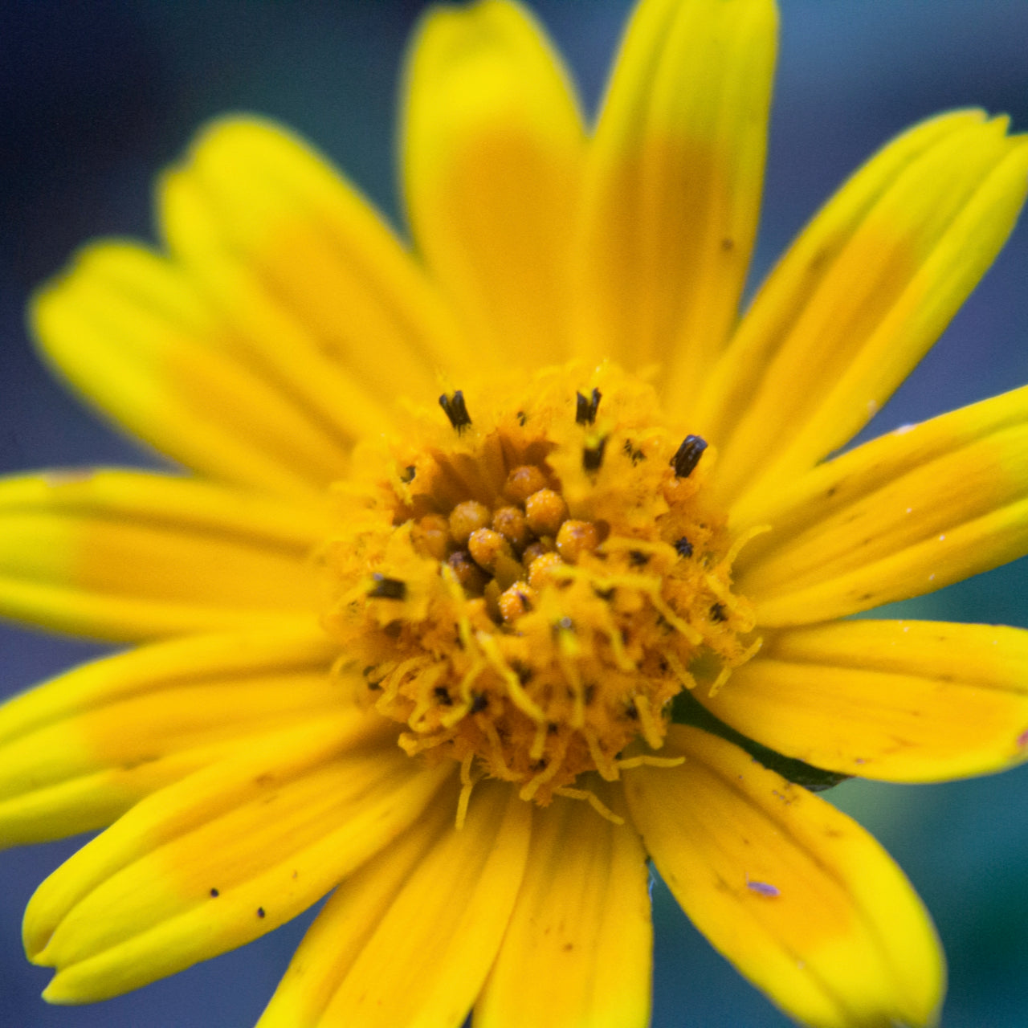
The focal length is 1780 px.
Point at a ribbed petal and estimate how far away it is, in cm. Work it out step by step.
Pixel: (222, 858)
Edge pixels: (34, 959), (444, 764)
Apparent size = √((444 - 34)² + (959 - 764)²) = 454 px
Real size ≈ 1.0 cm
Depth = focal length · real size / apparent size = 1780 · 1.0 / 454 = 3.9 cm
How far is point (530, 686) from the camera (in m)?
0.040
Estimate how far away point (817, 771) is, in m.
0.040
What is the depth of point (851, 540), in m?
0.041
